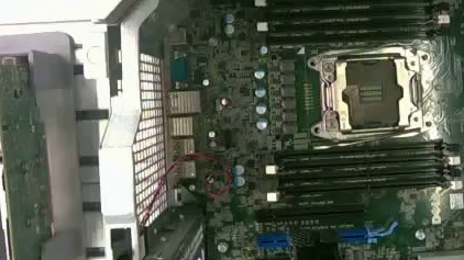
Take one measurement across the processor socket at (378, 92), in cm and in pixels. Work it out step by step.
Actual size ≈ 8.3 cm
Endpoints: (321, 97), (420, 89)
Apparent size = sqrt((420 - 321)^2 + (97 - 89)^2) = 99 px
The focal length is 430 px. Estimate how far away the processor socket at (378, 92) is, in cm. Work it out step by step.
Distance = focal length * actual size / apparent size = 430 * 8.3 / 99 = 36.1 cm
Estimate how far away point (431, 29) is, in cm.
36.1
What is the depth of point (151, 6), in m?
0.225
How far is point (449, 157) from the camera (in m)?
0.347
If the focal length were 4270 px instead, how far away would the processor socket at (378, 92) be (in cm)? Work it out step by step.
Distance = focal length * actual size / apparent size = 4270 * 8.3 / 99 = 358.0 cm
